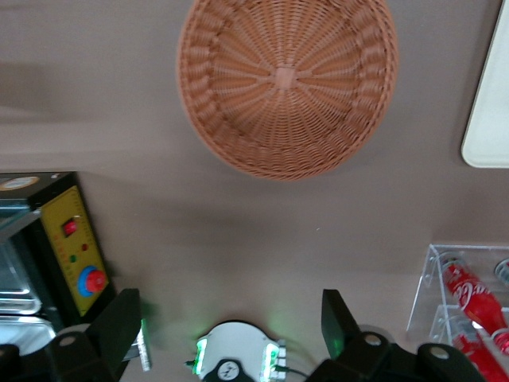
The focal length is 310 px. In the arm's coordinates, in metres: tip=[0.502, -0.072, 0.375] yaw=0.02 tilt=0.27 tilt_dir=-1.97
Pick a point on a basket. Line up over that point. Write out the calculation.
Basket: at (286, 83)
Spot straight below the gripper: (272, 137)
Error right in the picture ≈ 0.020 m
Error up in the picture ≈ 0.082 m
Picture right, in the arm's axes = (cos(yaw), sin(yaw)) = (cos(0.02), sin(0.02)) = (1.000, 0.020)
Picture up, in the arm's axes = (-sin(yaw), cos(yaw)) = (-0.020, 1.000)
Move = error right × picture right + error up × picture up = 0.020 × (1.000, 0.020) + 0.082 × (-0.020, 1.000) = (0.018, 0.082) m
New position = tip + move = (0.502, -0.072) + (0.018, 0.082) = (0.520, 0.010) m
Distance to move = √(0.018² + 0.082²) = 0.084 m
Lined up before moving (within 0.02 m)? 0.084 ≥ 0.02, so no
